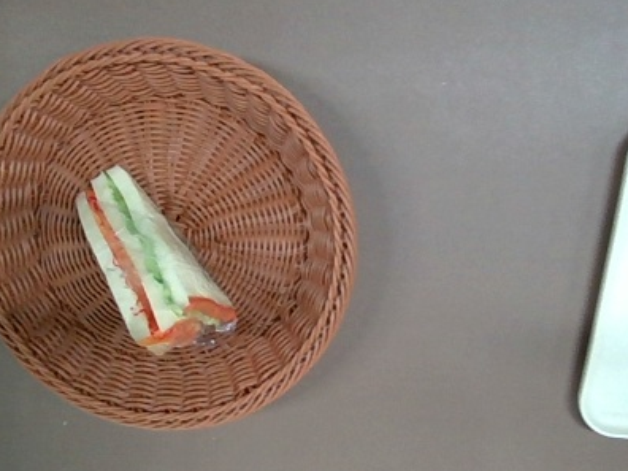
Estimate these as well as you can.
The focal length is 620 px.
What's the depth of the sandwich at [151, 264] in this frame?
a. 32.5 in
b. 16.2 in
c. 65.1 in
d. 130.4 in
b

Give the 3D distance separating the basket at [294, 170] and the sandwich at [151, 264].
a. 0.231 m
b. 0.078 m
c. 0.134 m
c

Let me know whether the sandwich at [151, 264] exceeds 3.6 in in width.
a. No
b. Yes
a

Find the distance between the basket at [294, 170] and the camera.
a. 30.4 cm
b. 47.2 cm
b

